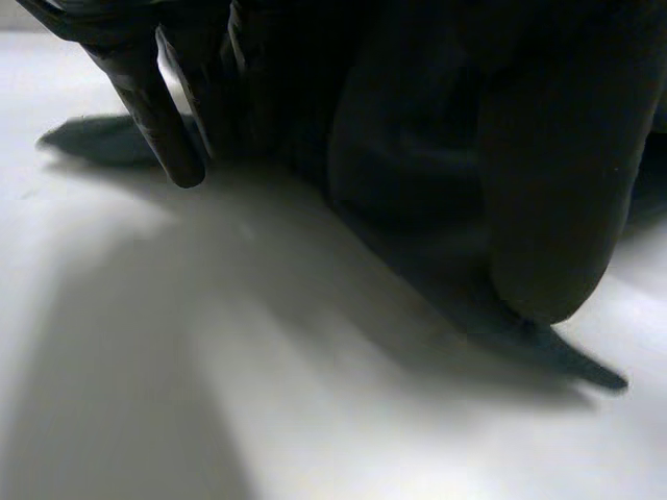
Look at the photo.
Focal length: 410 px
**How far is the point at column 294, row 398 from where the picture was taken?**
approx. 7.7 inches

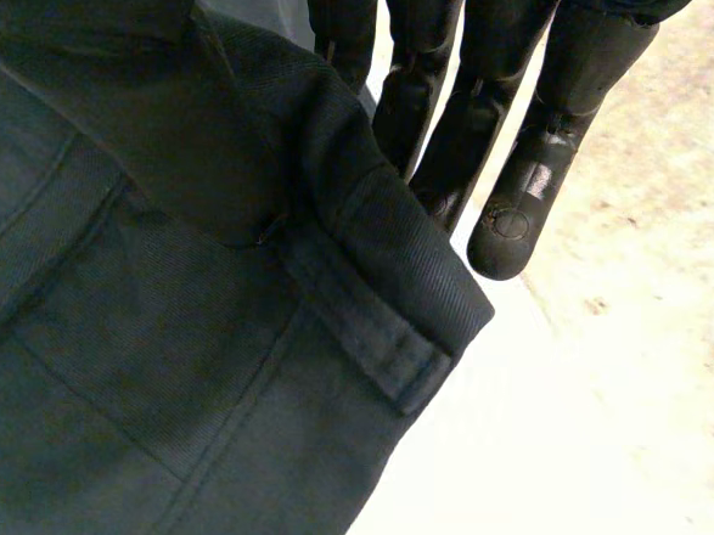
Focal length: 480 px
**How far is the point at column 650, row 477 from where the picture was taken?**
approx. 24.9 inches

